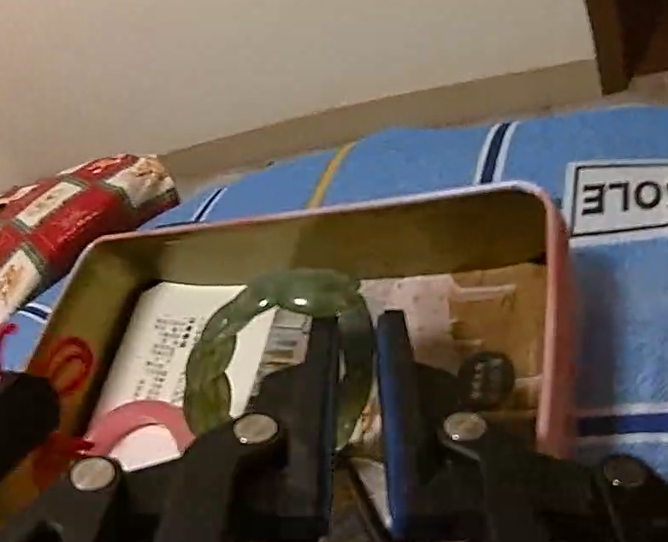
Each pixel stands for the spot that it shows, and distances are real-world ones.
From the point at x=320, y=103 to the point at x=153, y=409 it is 1.247m.
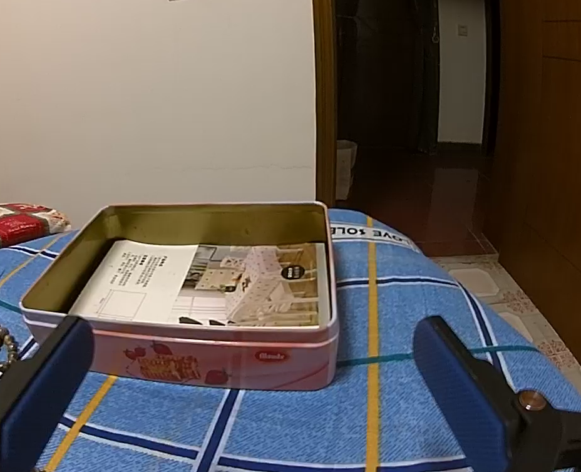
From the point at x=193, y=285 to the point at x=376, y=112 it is 2.695m.
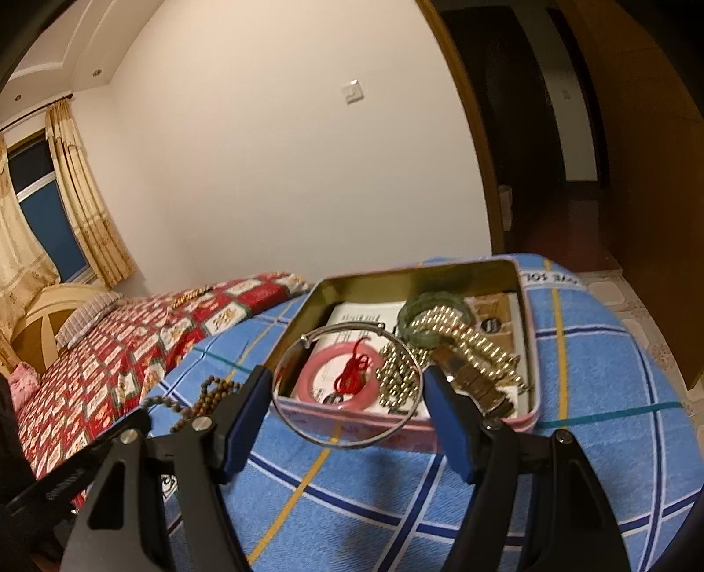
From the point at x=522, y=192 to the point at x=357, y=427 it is 2.809m.
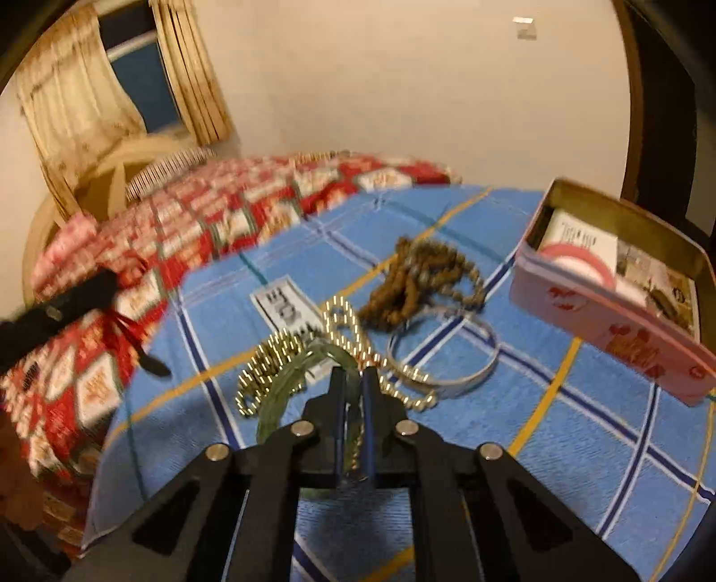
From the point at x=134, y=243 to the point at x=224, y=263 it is 0.518m.
